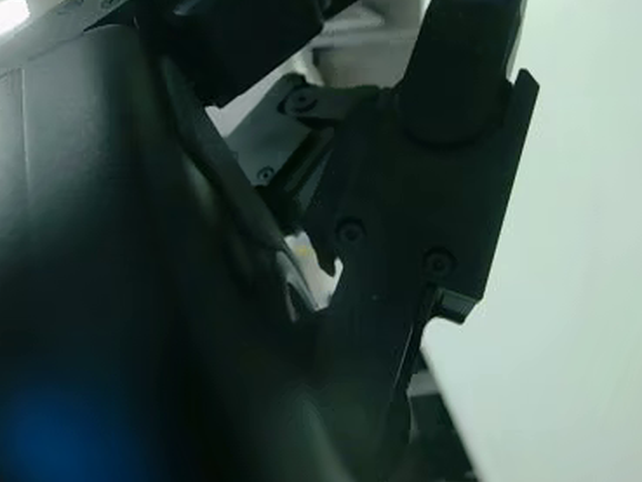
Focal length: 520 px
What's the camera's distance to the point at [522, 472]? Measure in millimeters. 517 millimeters
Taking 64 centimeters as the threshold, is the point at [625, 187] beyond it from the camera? Nope
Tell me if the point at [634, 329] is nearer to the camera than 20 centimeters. Nope
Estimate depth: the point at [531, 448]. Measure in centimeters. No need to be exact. 49 centimeters
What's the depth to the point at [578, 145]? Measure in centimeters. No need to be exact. 32 centimeters
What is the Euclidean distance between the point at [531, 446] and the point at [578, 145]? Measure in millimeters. 290 millimeters
